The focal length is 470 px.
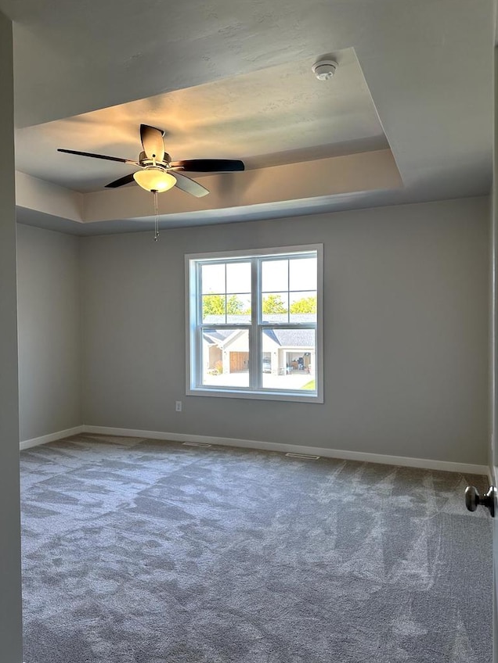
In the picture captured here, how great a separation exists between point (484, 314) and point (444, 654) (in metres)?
3.04

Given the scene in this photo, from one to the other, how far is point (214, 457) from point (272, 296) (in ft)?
6.03

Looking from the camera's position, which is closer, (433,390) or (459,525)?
(459,525)

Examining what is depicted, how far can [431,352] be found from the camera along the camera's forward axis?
4.45m

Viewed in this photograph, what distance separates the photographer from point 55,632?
2.09 metres

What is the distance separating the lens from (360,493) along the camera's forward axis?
3.78 meters

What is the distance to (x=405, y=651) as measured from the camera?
77.4 inches

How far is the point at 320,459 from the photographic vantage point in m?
4.75

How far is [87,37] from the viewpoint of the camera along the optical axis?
184 cm

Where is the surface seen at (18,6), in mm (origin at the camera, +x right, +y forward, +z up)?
(-820, 1680, 1157)

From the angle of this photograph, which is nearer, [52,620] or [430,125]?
[52,620]

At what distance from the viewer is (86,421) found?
242 inches

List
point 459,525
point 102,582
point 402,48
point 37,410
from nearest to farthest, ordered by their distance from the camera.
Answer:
point 402,48
point 102,582
point 459,525
point 37,410

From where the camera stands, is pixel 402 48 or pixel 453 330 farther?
pixel 453 330

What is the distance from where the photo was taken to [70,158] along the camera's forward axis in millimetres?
4095

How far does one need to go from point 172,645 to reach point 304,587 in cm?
75

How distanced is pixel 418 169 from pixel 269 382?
270cm

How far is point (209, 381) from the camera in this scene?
5.60 metres

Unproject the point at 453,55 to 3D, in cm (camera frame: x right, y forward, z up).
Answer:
(88, 203, 119)

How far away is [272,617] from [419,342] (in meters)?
3.01

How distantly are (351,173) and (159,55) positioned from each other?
248cm

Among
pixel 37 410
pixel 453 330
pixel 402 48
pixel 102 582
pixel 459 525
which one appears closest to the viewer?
pixel 402 48

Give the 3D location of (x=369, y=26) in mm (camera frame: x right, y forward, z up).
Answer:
(465, 1814, 1175)
